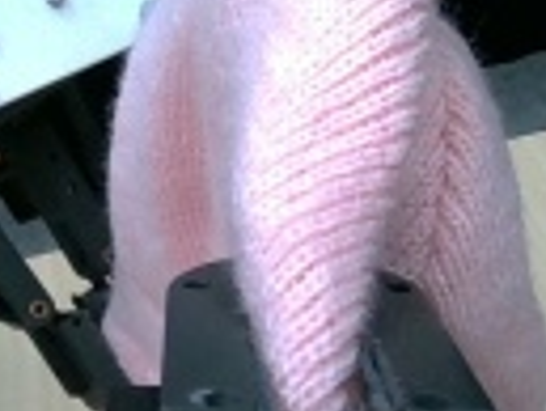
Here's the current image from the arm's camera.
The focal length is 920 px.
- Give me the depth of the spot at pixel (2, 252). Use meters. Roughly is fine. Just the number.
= 0.25
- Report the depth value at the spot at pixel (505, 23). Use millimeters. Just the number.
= 1401
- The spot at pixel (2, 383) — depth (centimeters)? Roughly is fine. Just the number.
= 47
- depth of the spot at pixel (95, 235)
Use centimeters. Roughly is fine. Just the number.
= 27
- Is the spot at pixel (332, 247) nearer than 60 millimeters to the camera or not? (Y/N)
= N
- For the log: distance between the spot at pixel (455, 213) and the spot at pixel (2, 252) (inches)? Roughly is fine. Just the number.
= 6
